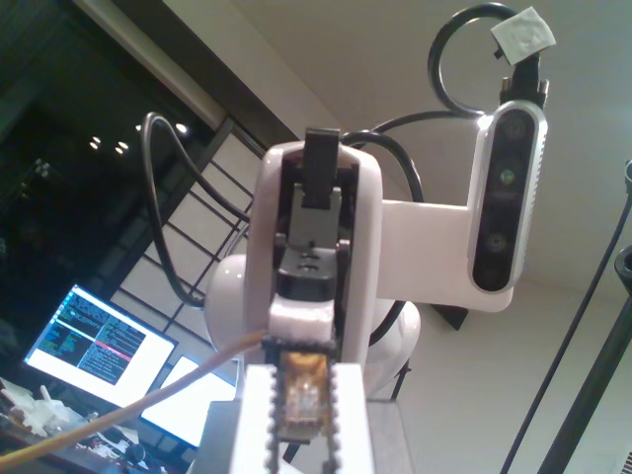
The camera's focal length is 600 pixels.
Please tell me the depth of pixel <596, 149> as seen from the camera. 7.9 ft.
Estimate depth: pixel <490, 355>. About 11.8 ft from the camera.
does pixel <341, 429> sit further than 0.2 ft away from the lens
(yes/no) yes
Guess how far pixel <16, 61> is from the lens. 8.4 ft or so.
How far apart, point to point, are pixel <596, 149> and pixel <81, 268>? Around 7.3 ft.
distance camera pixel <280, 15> The depth is 8.7 ft.
